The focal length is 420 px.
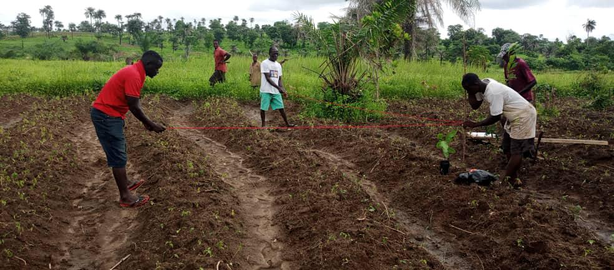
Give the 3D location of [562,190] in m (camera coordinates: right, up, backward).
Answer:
(3.31, -0.71, -5.41)

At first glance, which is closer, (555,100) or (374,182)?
(374,182)

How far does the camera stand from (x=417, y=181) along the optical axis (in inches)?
218

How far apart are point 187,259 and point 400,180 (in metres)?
3.26

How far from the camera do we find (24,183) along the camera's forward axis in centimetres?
524

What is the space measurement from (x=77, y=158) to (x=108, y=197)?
1.74 meters

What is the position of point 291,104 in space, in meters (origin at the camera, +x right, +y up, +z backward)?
(-0.44, 0.86, -11.66)

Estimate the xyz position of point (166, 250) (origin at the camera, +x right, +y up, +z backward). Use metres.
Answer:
(-1.27, -1.04, -3.79)

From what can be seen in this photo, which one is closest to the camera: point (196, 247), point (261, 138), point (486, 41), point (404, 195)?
point (196, 247)

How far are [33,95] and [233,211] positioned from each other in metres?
10.7

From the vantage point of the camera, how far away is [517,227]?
4152 millimetres

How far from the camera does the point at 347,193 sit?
5.07m

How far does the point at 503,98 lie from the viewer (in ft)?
16.6

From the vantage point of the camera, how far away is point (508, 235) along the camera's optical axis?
4.08 m

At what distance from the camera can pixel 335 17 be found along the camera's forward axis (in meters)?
9.84

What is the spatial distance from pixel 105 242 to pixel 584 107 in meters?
11.6

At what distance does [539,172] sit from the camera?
5.86 metres

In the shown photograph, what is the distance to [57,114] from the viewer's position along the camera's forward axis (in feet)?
30.7

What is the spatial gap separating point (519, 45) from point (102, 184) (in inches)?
242

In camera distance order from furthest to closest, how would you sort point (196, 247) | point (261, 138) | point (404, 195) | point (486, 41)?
point (486, 41), point (261, 138), point (404, 195), point (196, 247)

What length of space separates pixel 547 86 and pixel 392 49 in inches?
225

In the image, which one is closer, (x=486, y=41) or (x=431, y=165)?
(x=431, y=165)

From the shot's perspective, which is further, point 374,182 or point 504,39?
point 504,39
